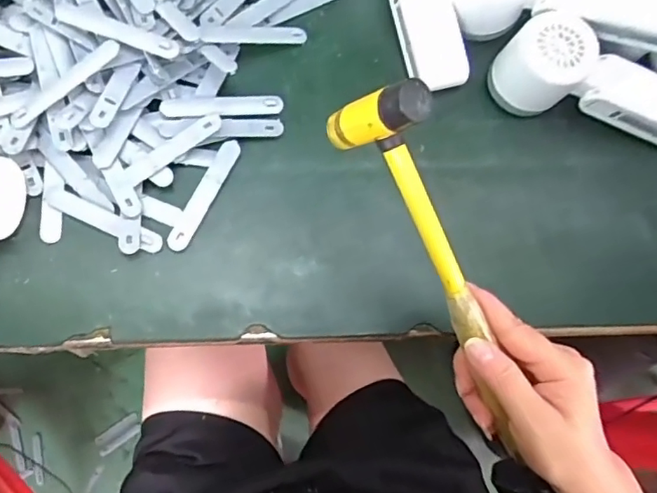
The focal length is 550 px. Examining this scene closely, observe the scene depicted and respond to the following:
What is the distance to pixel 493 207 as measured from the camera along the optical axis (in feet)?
1.478

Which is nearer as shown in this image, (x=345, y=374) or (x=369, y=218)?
(x=369, y=218)

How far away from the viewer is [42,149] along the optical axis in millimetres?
390

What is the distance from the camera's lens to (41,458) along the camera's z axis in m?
0.977

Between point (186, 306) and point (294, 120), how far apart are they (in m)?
0.172

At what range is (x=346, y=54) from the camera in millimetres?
471

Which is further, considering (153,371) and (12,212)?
(153,371)

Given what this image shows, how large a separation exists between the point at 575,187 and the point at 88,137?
373 millimetres

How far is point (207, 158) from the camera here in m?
0.414

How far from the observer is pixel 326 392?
0.635m

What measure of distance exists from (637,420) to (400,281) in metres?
0.737

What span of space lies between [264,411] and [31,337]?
0.913 feet

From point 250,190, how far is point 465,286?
0.570 ft

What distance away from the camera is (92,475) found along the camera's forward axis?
0.982 m

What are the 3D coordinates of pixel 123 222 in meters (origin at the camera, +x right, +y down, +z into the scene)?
(-0.151, -0.018, 0.383)

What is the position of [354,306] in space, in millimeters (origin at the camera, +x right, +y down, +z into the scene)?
(17, 44, 404)

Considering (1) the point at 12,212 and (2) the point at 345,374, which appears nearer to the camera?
(1) the point at 12,212

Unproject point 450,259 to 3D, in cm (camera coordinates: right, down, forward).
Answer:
(7.0, 0.9, 34.2)

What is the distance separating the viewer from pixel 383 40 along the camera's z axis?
1.565 ft

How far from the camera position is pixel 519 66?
43.6cm

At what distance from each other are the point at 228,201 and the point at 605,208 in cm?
28.6

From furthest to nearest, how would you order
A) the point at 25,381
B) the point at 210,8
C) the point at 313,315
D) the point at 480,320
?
1. the point at 25,381
2. the point at 210,8
3. the point at 313,315
4. the point at 480,320

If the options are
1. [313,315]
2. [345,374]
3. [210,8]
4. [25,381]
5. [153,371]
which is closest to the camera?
[313,315]
